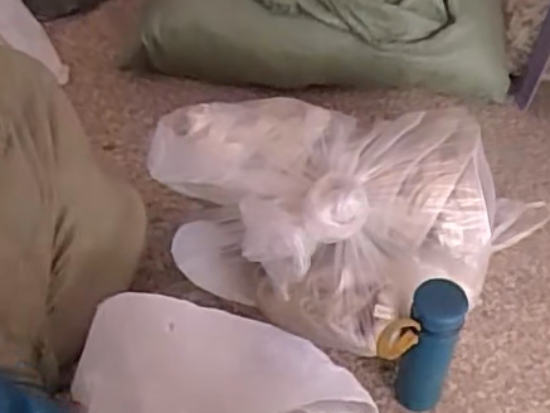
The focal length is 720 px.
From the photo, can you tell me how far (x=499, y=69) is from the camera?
1308 millimetres

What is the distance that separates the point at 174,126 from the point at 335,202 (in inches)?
9.82

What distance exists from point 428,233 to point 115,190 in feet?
1.312

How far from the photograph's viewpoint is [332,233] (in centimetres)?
87.6

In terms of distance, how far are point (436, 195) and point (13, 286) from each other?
0.490 meters

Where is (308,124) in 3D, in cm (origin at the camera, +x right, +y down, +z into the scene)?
(4.9, -11.1, 96.3)

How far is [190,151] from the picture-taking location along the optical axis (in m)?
0.950

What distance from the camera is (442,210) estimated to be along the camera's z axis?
897 mm

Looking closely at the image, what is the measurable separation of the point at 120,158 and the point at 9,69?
41.4 cm

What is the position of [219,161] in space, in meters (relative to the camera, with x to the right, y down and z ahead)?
(-0.066, -0.058, 0.938)

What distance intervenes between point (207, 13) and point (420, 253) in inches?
26.86

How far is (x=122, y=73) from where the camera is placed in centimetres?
149.8

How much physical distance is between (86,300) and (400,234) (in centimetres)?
38.7

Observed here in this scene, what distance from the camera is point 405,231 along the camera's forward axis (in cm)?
91.2

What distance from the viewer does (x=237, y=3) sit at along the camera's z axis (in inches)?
51.76

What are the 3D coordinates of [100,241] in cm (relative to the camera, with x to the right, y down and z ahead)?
(-20.4, 4.1, 90.6)

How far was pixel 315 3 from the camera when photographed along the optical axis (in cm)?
124.8

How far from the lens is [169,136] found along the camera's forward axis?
961 millimetres
